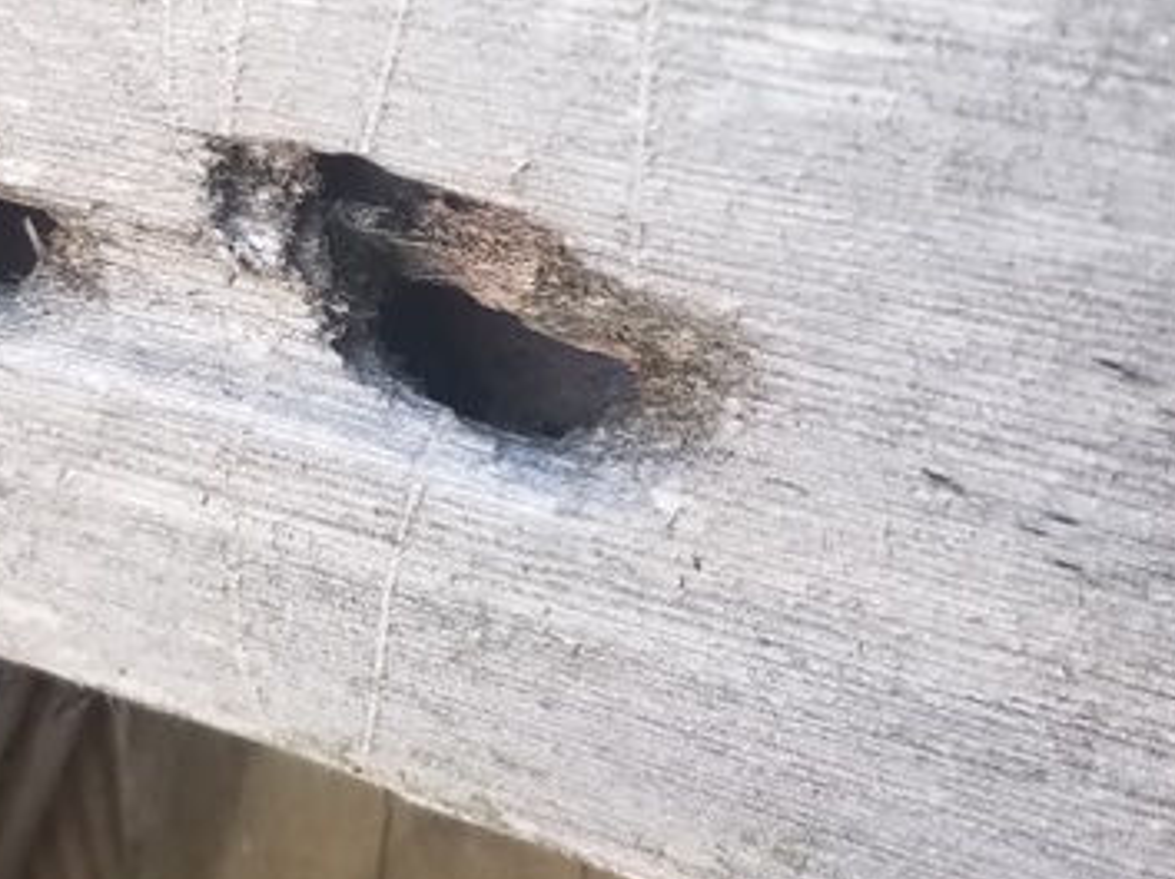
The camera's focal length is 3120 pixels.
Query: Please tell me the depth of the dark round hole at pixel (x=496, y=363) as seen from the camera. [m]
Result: 0.258
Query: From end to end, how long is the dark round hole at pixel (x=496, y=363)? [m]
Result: 0.022
